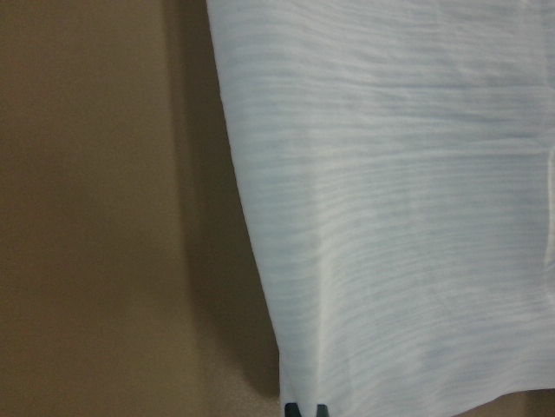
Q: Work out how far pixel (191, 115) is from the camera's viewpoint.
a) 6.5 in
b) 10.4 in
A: a)
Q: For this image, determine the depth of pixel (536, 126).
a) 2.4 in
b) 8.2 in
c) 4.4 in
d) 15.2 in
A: b)
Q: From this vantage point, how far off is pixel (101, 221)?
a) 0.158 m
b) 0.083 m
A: a)
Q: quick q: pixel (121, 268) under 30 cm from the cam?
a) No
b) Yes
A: b)
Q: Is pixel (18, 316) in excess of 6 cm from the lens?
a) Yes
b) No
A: a)
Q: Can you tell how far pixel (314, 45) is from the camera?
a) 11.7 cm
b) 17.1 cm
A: b)
